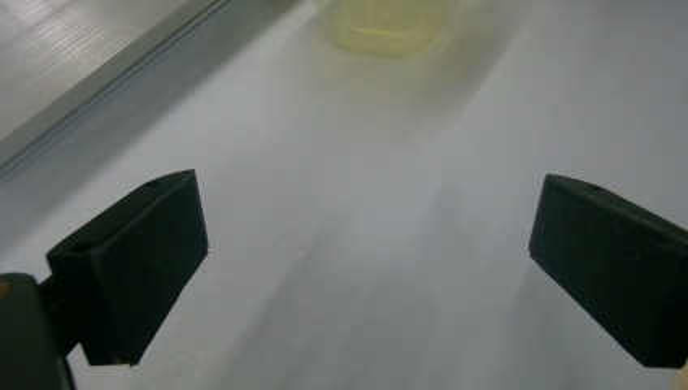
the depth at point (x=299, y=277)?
0.134 metres
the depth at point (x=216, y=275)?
0.137 metres
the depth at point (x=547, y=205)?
0.083 metres
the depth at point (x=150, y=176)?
0.162 metres
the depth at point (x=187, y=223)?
0.082 metres
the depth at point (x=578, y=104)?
0.164 metres
